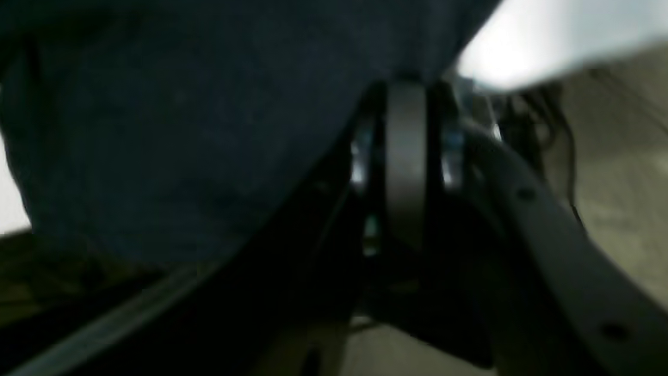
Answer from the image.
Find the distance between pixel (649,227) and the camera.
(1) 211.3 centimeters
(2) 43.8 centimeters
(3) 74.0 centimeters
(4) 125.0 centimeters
3
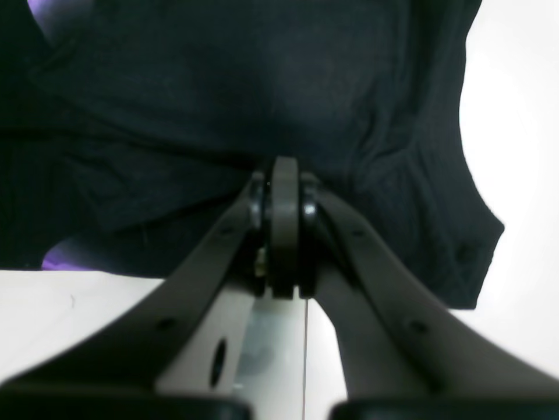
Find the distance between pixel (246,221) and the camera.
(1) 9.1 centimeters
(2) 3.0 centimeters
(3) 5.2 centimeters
1
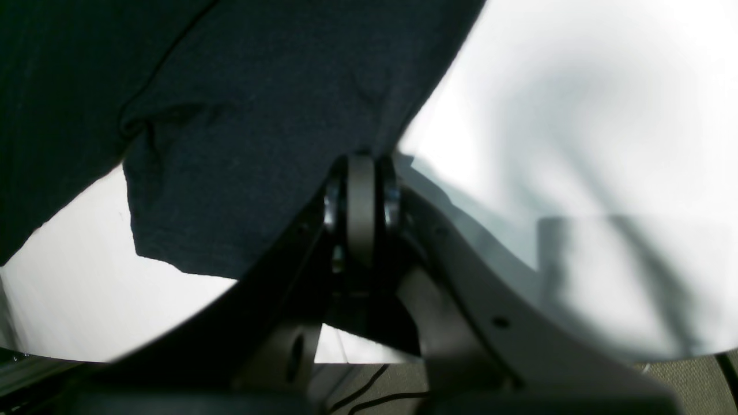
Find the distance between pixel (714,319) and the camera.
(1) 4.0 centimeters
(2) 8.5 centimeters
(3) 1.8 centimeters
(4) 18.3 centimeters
2
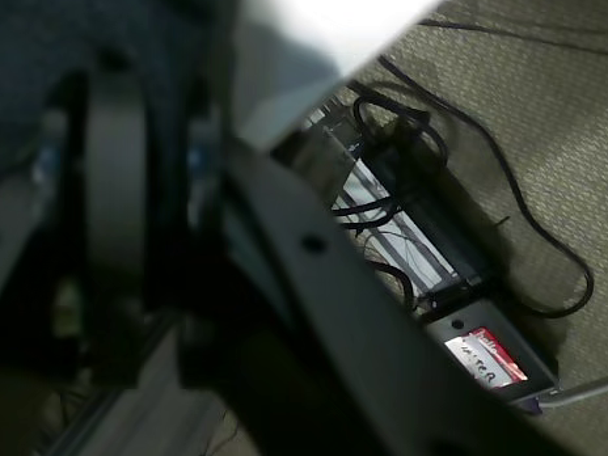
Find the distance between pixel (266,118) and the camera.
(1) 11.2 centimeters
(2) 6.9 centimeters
1
